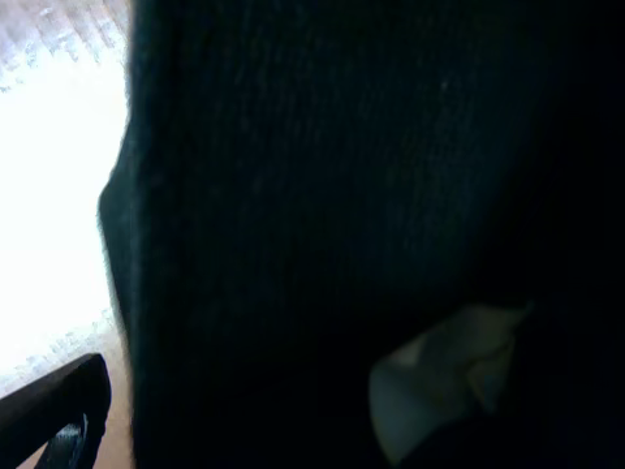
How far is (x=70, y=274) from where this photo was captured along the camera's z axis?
0.324 feet

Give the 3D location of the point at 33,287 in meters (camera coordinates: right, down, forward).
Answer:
(-0.067, 0.013, 0.100)

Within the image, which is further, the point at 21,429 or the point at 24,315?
the point at 24,315

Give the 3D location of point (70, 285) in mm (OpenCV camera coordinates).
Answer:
(-57, 12, 100)

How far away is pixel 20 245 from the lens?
3.80 inches

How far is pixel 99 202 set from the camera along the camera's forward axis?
9.4 cm

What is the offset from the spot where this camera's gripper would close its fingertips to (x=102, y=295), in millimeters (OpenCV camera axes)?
(-51, -20, 7)

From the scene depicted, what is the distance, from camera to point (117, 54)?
8.4 cm

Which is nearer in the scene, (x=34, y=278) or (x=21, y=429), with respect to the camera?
(x=21, y=429)

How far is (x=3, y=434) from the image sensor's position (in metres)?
0.07

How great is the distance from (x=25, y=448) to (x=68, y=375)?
14 millimetres

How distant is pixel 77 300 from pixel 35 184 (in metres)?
0.03

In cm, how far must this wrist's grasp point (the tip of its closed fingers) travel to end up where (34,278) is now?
7.0

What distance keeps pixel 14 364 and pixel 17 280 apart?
2.5 cm

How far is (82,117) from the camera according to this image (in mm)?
88

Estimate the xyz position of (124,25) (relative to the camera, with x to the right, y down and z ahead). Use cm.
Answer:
(-3.7, -4.1, 8.2)

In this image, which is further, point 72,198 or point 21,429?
point 72,198

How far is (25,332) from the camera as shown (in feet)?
0.35

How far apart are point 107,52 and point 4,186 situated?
0.125 feet

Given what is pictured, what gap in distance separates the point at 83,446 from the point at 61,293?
3.5cm

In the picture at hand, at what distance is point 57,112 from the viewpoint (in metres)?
0.09

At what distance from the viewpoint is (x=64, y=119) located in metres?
0.09
